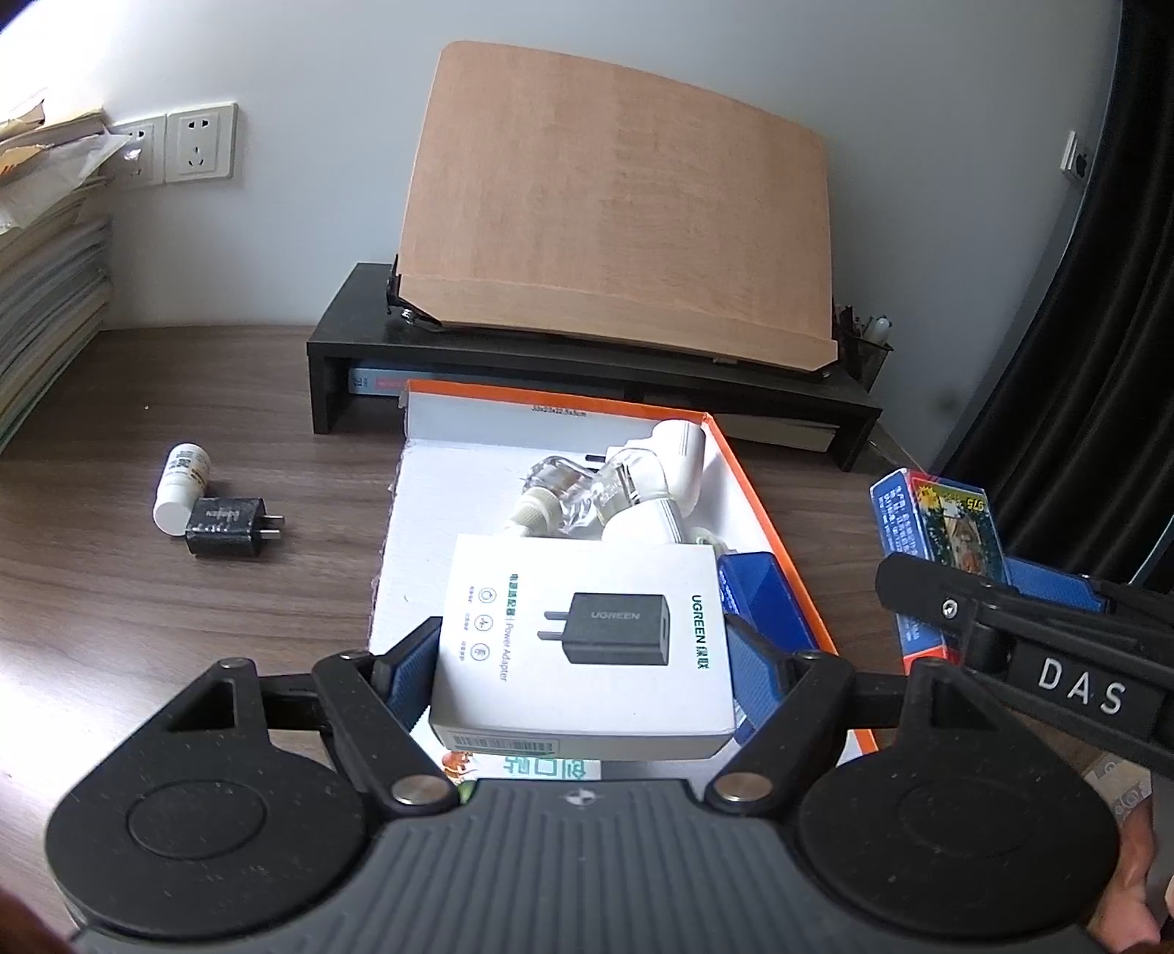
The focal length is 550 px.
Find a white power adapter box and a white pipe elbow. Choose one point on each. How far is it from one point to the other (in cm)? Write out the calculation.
White power adapter box: pixel (584, 638), depth ~ 13.1 cm
White pipe elbow: pixel (678, 458), depth ~ 35.4 cm
Gap in the image plane ~ 8.7 cm
Depth gap = 35.4 - 13.1 = 22.3 cm
Distance = sqrt(gap in the image plane**2 + depth gap**2) = sqrt(8.7**2 + 22.3**2) = 23.9 cm
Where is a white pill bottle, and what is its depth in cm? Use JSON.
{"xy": [180, 489], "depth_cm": 26.5}
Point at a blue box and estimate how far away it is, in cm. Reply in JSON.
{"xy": [763, 599], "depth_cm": 26.2}
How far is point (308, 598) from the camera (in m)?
0.268
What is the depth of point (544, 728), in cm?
11.8
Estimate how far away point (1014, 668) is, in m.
0.087
